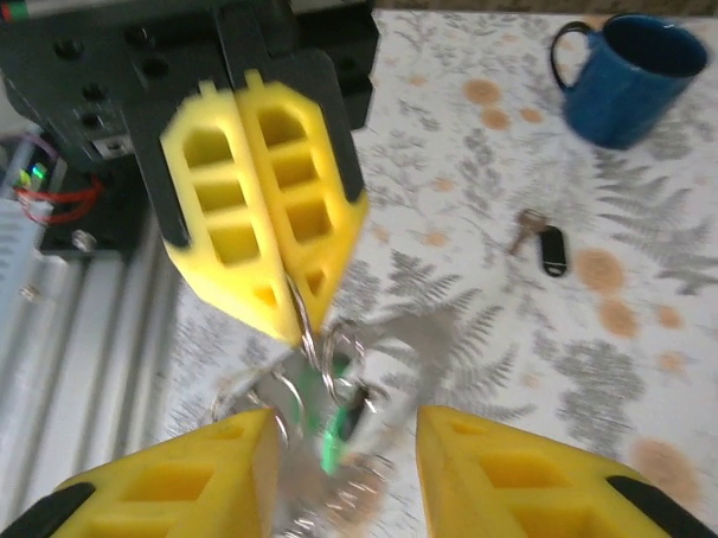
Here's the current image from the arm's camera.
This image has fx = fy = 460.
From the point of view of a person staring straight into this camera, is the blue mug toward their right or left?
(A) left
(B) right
(A)
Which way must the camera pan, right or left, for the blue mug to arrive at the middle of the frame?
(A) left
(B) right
(B)
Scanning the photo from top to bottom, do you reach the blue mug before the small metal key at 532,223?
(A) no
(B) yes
(B)
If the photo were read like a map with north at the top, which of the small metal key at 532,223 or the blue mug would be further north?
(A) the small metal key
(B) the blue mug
(B)
